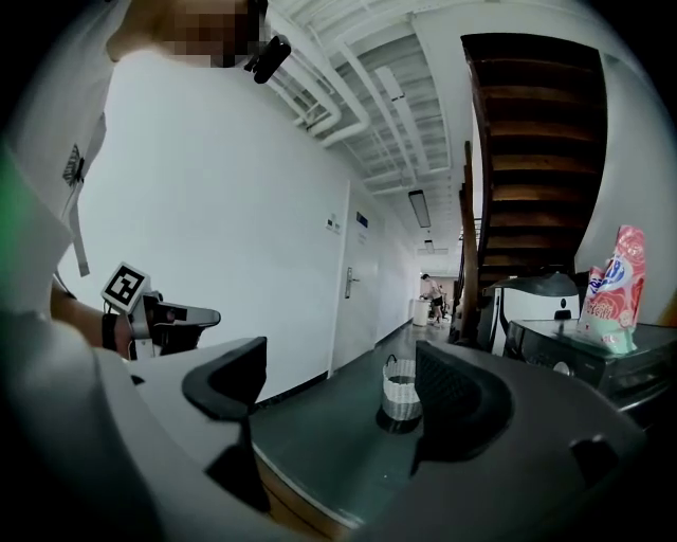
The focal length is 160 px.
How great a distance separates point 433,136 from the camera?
1311 millimetres

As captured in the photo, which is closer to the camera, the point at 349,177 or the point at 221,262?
the point at 221,262

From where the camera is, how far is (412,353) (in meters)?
2.184

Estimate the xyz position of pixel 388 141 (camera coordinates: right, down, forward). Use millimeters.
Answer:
(570, -1409, 1523)

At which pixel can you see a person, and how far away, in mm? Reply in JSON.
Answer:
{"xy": [434, 290], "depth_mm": 4143}

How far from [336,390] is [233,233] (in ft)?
4.827

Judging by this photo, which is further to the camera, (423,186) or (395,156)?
(423,186)

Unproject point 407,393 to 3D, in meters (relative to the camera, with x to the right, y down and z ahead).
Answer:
(0.404, 0.760, 0.746)

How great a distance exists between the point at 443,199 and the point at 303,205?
256.9 centimetres

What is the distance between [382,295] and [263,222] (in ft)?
6.964

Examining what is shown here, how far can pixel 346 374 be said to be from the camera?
1498 mm

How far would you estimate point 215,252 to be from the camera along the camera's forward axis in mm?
702

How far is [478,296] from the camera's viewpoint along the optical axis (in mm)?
1653

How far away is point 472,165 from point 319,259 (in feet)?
5.947

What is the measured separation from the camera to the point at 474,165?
3.902 feet

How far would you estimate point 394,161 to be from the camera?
70.96 inches

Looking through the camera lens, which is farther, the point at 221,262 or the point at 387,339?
the point at 387,339

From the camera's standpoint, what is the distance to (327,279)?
1424 millimetres
